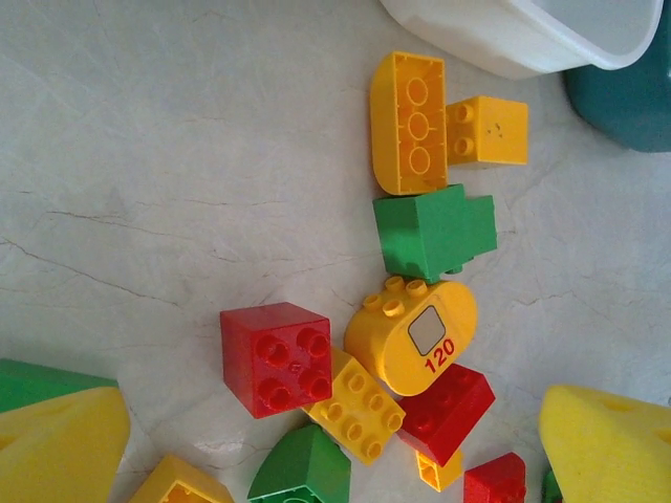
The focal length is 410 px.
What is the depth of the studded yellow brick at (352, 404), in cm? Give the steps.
Actual span ≈ 3.1 cm
Edges: (329, 432), (374, 380)
Span in the image = √((374 - 329)² + (432 - 380)²) = 69 px
Distance from the camera = focal length · actual span / span in the image = 410 · 3.1 / 69 = 18.4 cm
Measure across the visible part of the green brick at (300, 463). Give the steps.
Actual span ≈ 4.1 cm
Edges: (262, 463), (350, 463)
Span in the image = 350 - 262 = 88 px
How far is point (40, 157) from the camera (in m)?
0.14
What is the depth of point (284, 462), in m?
0.18
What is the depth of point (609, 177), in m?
0.32
